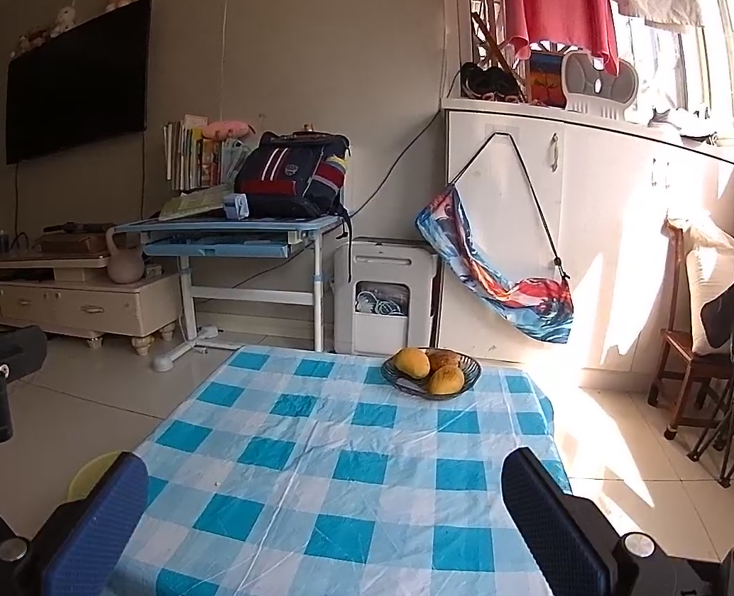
How far is point (x=445, y=288) to point (x=346, y=226) (feet)?
1.3
What is the depth value of point (x=445, y=288) (feet)?
5.0
What depth does the camera see point (x=493, y=411) at (feet)?
1.9
Determine whether point (x=372, y=225) is positioned at a distance of less than 3 feet from the camera.
nope
What's the length of the vector from point (x=493, y=411) to point (x=210, y=194) (feet)?
4.5
How far from the camera would you say point (x=210, y=194) is (feet)?
5.1
How far does point (x=541, y=103) sit from point (x=223, y=147) (feet)?
4.4
